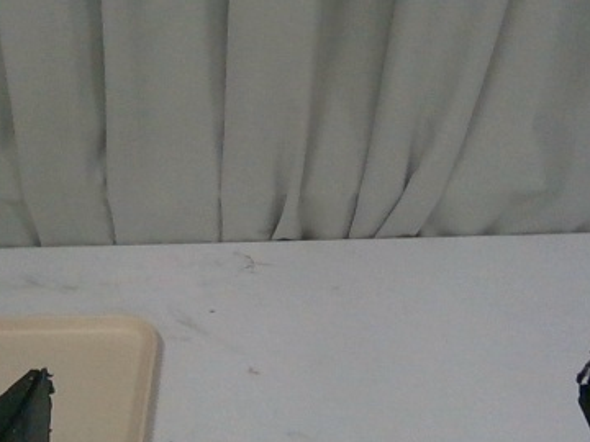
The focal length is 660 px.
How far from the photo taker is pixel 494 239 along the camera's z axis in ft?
2.111

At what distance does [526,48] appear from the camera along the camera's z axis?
523 mm

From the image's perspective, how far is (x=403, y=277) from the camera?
0.583 meters

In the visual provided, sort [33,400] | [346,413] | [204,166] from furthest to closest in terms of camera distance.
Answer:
[204,166] → [346,413] → [33,400]

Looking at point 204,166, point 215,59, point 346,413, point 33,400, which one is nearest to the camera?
point 33,400

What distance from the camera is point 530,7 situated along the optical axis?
0.503 m

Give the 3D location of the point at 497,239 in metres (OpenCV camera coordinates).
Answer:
(0.193, 0.018, 0.643)

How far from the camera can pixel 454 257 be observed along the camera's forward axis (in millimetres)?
612

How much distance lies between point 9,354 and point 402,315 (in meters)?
0.308

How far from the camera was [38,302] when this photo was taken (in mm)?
529

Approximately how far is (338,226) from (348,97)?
135 millimetres

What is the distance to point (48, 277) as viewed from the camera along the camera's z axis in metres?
0.559

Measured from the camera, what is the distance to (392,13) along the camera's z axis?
1.634 ft

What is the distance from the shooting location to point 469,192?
0.604 metres

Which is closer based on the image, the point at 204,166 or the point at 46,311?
the point at 46,311

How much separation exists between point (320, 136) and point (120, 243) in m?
0.213

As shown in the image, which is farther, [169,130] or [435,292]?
[435,292]

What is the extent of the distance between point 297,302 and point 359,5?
239 millimetres

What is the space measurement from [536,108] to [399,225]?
155mm

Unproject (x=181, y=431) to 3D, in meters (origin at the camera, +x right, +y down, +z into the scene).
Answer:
(-0.074, 0.137, 0.418)

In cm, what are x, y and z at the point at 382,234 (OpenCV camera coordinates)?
(8.2, 1.3, 63.2)

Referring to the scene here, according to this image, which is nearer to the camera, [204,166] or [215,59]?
[215,59]

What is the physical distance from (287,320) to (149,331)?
0.359ft
